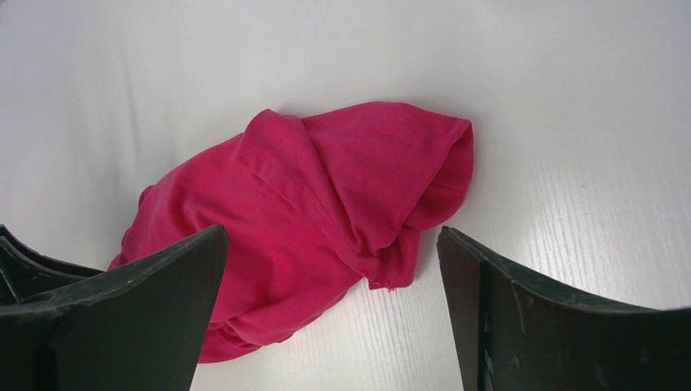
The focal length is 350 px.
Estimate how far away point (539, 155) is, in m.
0.230
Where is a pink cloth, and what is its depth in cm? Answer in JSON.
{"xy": [324, 187], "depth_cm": 24.3}
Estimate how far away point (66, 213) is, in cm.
45.6
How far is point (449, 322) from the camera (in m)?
0.254
